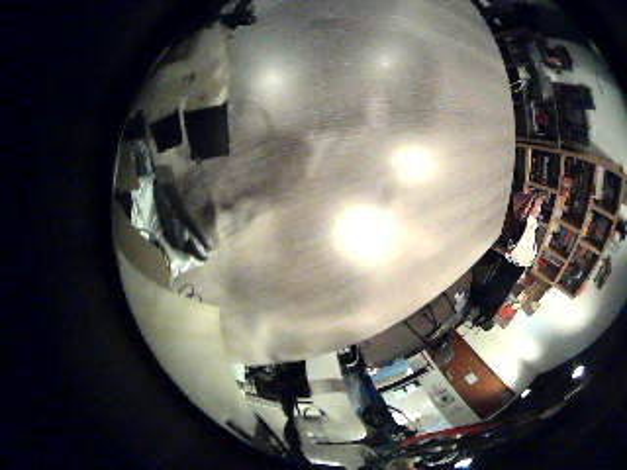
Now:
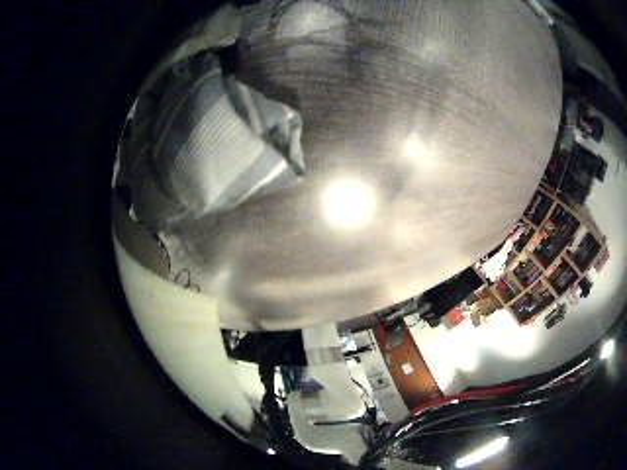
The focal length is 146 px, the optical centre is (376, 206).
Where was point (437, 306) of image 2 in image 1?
[486, 308]
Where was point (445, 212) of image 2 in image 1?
[314, 252]
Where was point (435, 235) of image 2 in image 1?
[329, 273]
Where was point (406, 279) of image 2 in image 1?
[345, 313]
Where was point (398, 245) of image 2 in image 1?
[291, 287]
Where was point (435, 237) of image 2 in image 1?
[332, 275]
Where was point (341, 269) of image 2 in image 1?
[264, 307]
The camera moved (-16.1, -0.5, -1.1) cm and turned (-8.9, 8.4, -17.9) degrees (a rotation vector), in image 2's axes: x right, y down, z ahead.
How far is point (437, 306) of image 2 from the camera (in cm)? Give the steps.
Same point in image 1: (486, 308)
Lens distortion: too large to triangulate
Estimated depth ≈ 230.3 cm
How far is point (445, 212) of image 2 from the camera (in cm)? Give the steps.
Same point in image 1: (314, 252)
Lens distortion: small
Without the rotation = (314, 252) rotated by (8.9, -8.4, 17.9) degrees = (281, 206)
Disparity in x = 281 − 445 = -164 px
Pixels from centre = 281 − 376 = -95 px
Depth = (focal length × move right − pixels from centre × move ahead) ÷ disparity = (146 × (-16.1) − (-95) × (-1.1)) ÷ (-164) = (-2350.6 − 104.5) ÷ (-164) = -2455.1 ÷ (-164) = 15.0 cm
